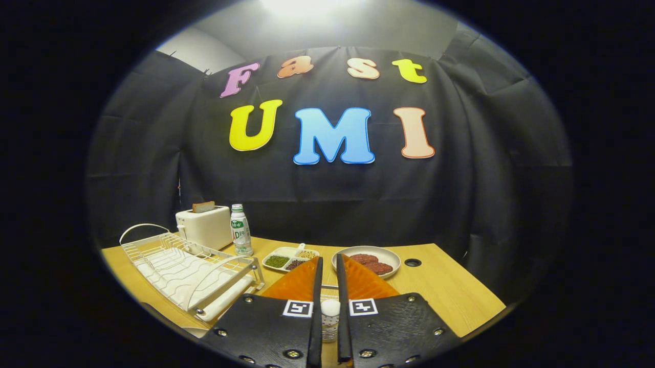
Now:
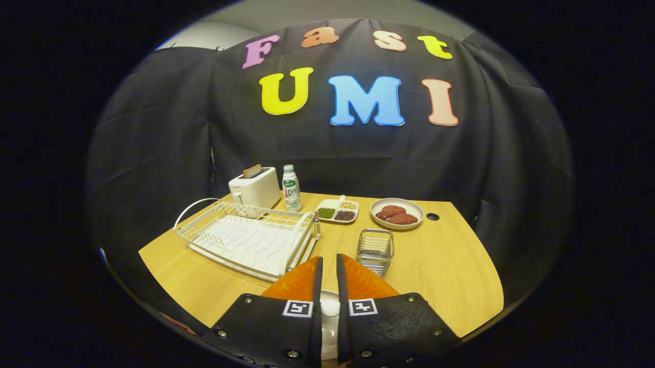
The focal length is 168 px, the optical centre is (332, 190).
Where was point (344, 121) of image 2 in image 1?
[308, 160]
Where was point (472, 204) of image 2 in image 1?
[459, 241]
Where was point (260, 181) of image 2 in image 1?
[206, 217]
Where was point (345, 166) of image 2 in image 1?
[307, 210]
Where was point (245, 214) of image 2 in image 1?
[188, 249]
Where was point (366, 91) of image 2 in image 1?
[333, 125]
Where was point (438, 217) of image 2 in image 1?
[419, 263]
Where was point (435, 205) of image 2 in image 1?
[415, 249]
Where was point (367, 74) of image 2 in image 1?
[335, 106]
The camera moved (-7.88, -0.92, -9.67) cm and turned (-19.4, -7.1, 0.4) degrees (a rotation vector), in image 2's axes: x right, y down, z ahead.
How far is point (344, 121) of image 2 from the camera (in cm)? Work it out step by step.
Same point in image 1: (308, 160)
Lens distortion: too large to triangulate
Depth ~ 71.5 cm
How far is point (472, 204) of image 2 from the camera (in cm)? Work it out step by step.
Same point in image 1: (459, 241)
Lens distortion: too large to triangulate
Depth ~ 67.8 cm
